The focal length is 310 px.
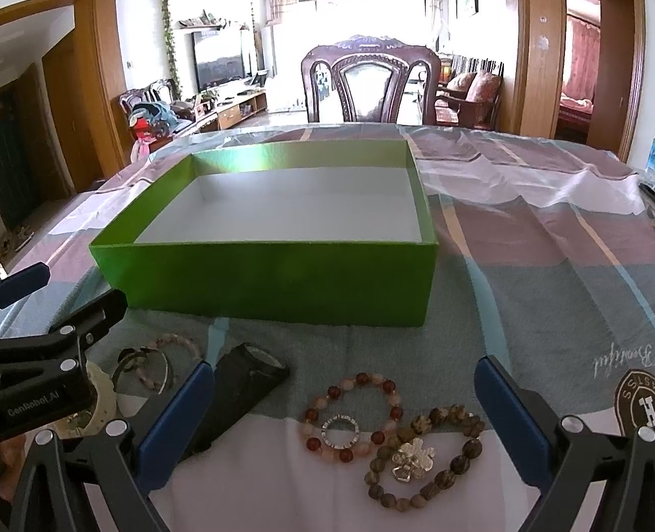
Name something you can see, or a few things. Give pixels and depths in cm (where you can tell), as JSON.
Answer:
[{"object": "red bead bracelet", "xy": [356, 418]}, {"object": "green box", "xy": [269, 277], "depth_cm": 20.1}, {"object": "brown bead bracelet", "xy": [432, 454]}]

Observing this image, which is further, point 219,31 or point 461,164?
point 219,31

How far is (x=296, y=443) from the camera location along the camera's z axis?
0.157m

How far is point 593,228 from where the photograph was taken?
296 millimetres

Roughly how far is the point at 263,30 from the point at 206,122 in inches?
116.18

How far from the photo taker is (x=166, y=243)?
19.6 cm

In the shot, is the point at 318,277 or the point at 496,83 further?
the point at 496,83

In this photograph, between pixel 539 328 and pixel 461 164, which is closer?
pixel 539 328

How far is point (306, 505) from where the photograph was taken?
12.8cm

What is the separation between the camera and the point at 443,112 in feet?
7.831

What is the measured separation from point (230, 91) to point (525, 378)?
4813 millimetres

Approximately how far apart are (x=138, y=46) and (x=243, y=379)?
389.5 cm

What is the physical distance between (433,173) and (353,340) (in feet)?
1.018

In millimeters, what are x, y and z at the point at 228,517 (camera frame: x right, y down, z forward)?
(-56, 135, 122)

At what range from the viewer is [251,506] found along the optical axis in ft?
0.417

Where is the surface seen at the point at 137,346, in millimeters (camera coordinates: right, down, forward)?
(-159, 65, 218)

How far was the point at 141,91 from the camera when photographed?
8.279ft

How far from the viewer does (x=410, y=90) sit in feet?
3.061
